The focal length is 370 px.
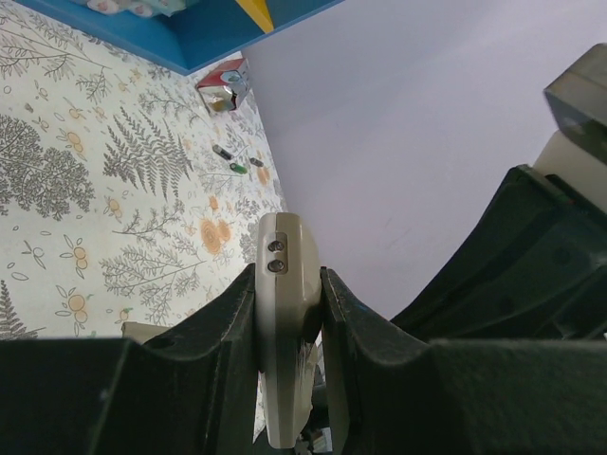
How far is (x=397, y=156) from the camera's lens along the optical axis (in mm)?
795

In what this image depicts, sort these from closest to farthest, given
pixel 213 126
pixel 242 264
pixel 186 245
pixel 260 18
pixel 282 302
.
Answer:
pixel 282 302 → pixel 186 245 → pixel 260 18 → pixel 242 264 → pixel 213 126

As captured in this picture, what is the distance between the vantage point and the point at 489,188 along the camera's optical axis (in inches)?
29.36

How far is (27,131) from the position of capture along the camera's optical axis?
25.4 centimetres

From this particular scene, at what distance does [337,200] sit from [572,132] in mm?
682

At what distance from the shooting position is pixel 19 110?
0.253 m

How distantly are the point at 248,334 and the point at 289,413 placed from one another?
0.040 metres

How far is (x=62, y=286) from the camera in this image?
9.61 inches

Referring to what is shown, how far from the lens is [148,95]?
0.415m

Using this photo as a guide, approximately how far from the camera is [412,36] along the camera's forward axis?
30.61 inches

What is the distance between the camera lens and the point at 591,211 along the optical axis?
0.519ft

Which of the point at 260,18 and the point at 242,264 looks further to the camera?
the point at 242,264

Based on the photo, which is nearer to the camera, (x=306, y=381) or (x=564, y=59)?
(x=306, y=381)

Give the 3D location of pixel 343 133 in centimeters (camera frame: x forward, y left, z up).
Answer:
(82.5, -10.6, 21.7)

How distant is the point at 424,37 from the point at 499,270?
0.753 metres

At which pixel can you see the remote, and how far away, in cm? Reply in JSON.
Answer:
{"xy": [285, 313], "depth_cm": 10.8}

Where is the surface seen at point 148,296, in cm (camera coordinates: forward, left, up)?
(32.0, 12.8, -5.6)

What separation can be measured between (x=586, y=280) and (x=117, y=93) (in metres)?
0.395
